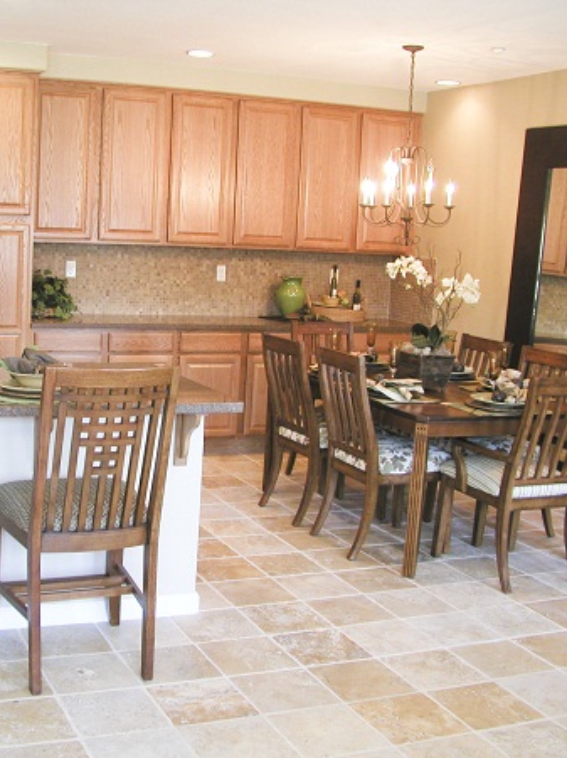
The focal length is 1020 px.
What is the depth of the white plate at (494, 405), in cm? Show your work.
Endpoints: (470, 395), (523, 407)
Physical span ≈ 24.1 cm
Apparent span = √((523 − 470)² + (407 − 395)²) = 54 px
Distance from the camera = focal length × physical span / apparent span = 1020 × 24.1 / 54 = 455.2 cm
